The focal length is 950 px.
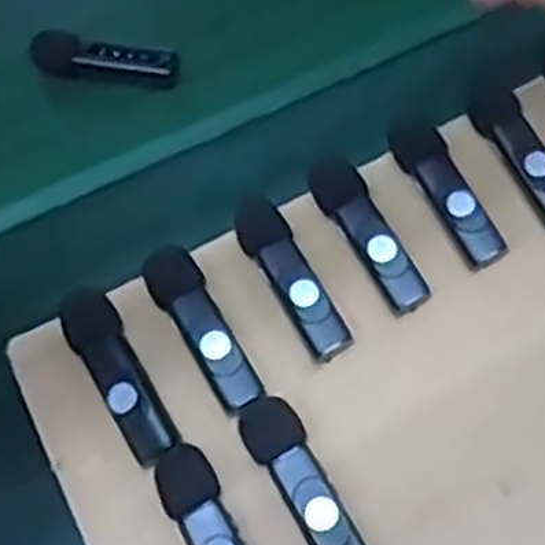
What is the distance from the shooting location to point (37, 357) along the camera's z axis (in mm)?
339

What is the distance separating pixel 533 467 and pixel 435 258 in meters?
0.080

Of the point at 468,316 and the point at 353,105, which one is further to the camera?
the point at 353,105

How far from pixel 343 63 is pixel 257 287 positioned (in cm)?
13.4

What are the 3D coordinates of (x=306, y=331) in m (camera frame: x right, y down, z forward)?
(0.012, 0.020, 0.331)

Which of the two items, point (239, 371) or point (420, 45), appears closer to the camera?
point (239, 371)

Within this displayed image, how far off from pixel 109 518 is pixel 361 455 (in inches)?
3.34

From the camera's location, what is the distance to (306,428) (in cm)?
32.3

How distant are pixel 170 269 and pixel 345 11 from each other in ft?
0.539

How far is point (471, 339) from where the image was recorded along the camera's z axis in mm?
332

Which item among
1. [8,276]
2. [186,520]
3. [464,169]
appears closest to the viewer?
[186,520]

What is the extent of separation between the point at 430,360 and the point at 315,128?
0.400 feet

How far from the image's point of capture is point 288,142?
40.0cm

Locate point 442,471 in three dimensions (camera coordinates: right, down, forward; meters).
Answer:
(0.057, 0.067, 0.320)

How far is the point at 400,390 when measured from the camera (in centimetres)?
32.8

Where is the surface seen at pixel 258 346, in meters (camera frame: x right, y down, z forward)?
(-0.005, 0.026, 0.333)

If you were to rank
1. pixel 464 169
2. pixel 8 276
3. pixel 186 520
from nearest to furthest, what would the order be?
pixel 186 520 → pixel 464 169 → pixel 8 276

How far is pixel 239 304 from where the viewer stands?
1.108 feet

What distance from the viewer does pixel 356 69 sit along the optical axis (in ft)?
1.370

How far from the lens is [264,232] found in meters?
0.347

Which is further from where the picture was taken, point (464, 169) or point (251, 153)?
point (251, 153)

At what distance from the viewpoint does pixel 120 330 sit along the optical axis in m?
0.339

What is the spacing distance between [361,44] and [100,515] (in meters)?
0.229
